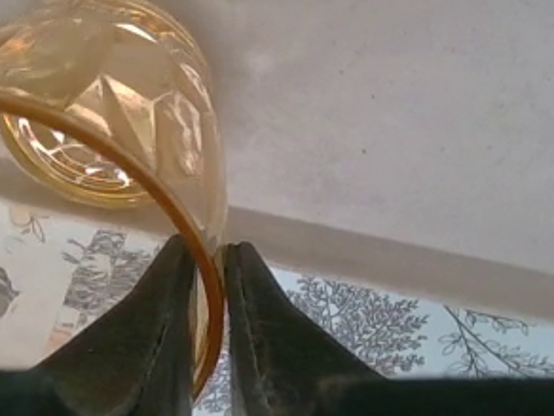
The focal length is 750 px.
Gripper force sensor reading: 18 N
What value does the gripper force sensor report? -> The gripper force sensor reports 18 N.
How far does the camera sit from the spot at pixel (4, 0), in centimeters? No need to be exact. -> 19cm.
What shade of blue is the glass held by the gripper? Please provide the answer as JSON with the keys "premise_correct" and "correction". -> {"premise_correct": false, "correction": "The glass is not blue; it is a transparent amber colour."}
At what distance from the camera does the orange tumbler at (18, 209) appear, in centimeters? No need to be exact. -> 21cm.
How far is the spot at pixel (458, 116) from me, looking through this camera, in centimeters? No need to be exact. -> 20cm.
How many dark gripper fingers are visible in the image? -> Two gripper fingers.
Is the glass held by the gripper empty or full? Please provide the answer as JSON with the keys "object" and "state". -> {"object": "glass", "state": "empty"}
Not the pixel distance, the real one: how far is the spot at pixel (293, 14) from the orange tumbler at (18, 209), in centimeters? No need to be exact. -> 9cm.
